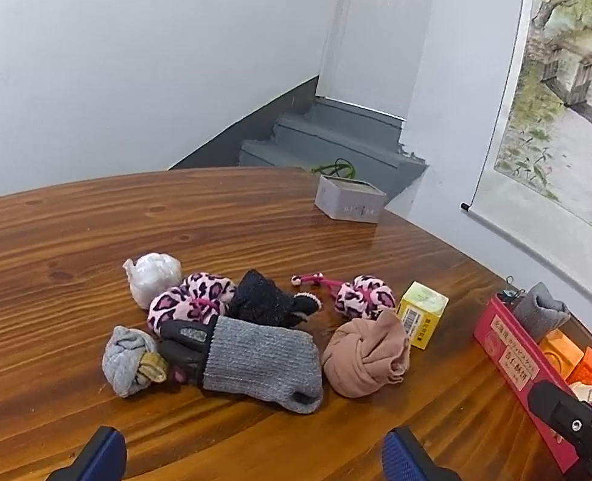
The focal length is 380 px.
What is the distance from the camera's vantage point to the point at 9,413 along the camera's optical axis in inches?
7.24

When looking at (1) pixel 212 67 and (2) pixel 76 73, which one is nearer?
(2) pixel 76 73

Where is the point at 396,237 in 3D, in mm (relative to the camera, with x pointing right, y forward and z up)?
(182, 667, 11)

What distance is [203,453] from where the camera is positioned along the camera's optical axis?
20.4cm

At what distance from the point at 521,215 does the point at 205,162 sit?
1.62m

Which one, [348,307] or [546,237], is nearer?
[348,307]

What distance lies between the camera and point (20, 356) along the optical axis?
0.769 ft

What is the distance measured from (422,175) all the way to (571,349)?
145.5 cm

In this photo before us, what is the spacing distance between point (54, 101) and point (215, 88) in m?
0.83

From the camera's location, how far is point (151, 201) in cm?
58.3

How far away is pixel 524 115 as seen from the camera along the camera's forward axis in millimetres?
1255

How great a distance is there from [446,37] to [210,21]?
1.14m

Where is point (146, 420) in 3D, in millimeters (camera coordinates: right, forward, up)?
(-101, 217, -119)

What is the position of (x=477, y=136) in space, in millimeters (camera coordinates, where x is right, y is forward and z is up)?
(778, 1445, 482)

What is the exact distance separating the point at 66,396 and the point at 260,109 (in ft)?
6.90

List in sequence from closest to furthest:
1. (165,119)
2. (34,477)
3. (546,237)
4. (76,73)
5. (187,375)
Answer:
(34,477) < (187,375) < (546,237) < (76,73) < (165,119)

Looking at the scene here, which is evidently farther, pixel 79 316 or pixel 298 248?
pixel 298 248

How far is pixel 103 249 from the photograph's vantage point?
1.361 feet

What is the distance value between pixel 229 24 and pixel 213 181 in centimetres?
147.7

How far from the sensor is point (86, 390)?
0.23 meters

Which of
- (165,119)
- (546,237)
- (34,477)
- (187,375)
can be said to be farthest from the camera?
(165,119)

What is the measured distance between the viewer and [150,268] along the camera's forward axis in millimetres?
326

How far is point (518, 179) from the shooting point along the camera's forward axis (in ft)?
4.31
